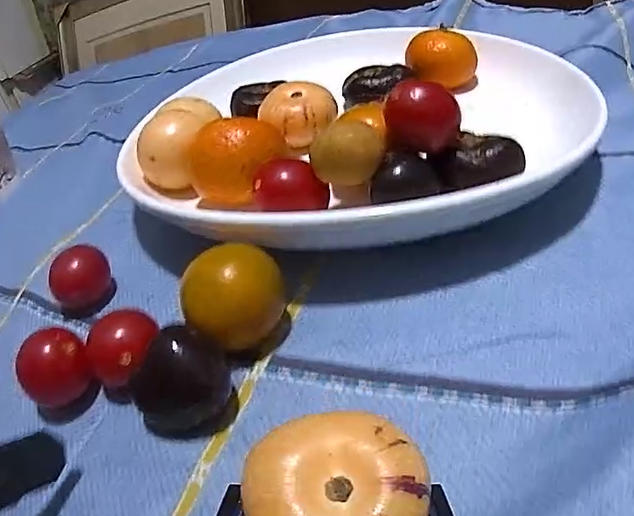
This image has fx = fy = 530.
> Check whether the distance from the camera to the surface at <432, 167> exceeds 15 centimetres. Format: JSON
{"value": true}
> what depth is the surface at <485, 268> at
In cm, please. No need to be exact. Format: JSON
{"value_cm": 19}
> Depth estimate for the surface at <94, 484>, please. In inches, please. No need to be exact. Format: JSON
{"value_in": 6}
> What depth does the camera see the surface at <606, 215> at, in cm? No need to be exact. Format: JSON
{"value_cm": 21}
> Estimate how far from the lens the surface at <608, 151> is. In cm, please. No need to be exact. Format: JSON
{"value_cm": 25}
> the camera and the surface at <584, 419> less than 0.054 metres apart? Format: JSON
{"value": false}
